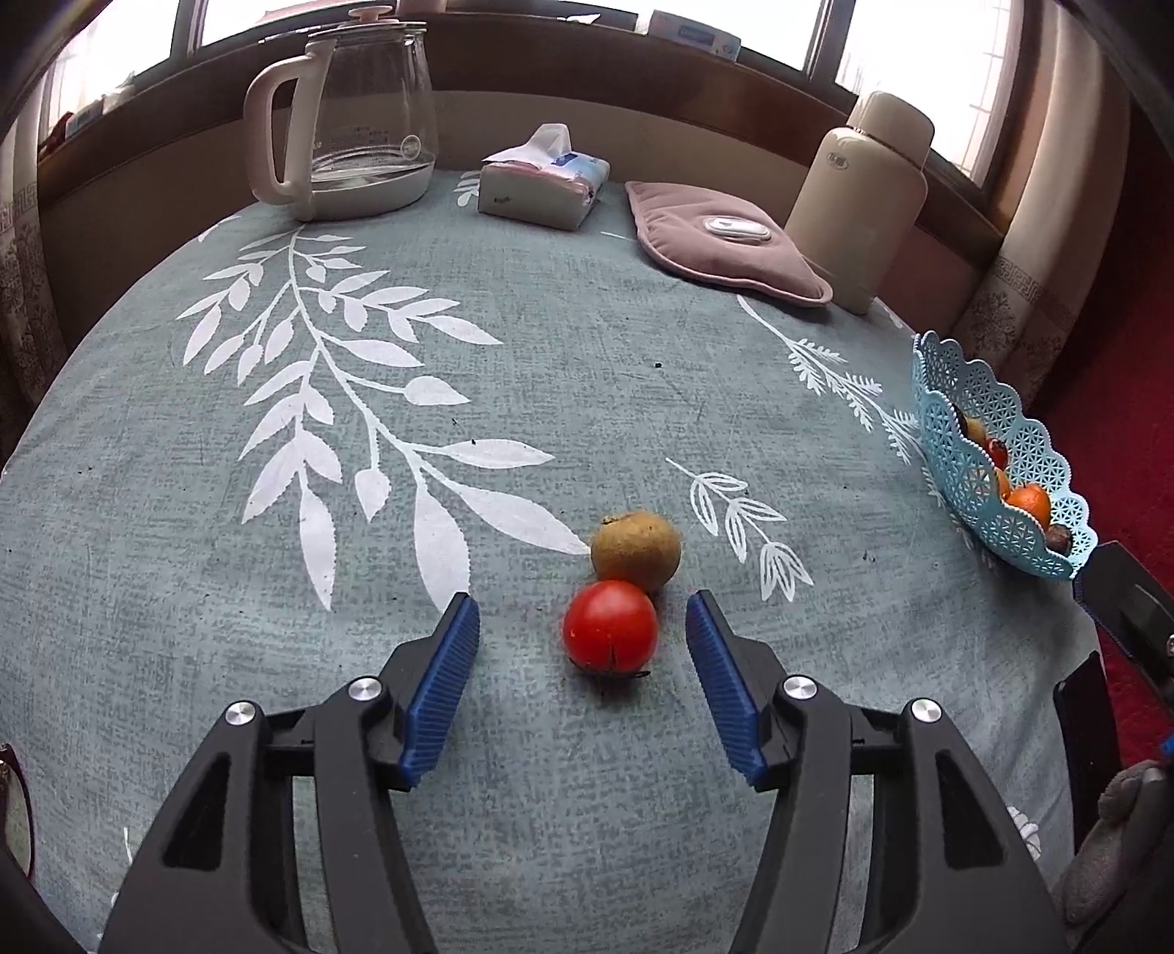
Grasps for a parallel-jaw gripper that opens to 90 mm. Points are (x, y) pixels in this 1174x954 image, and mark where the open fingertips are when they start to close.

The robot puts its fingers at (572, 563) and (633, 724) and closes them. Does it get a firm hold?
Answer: Yes

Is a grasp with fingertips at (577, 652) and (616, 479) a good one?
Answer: No

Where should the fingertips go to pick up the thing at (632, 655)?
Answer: [[536, 592], [675, 683]]

